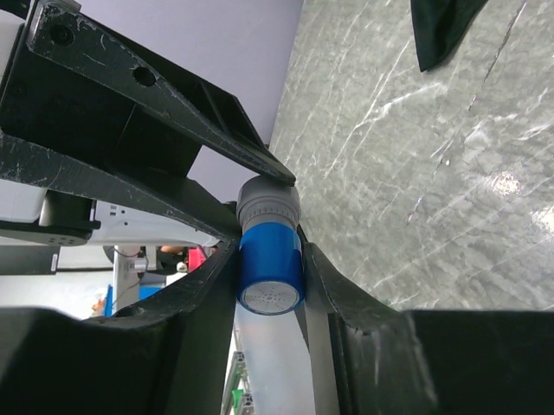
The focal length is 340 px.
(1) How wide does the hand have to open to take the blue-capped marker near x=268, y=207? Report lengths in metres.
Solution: 0.025 metres.
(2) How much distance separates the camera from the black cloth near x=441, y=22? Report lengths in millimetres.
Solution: 311 millimetres.
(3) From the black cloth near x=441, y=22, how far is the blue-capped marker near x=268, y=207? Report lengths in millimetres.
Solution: 278 millimetres.
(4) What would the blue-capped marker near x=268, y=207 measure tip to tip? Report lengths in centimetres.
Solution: 6.2 centimetres.
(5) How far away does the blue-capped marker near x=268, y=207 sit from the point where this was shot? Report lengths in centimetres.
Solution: 15.4 centimetres.
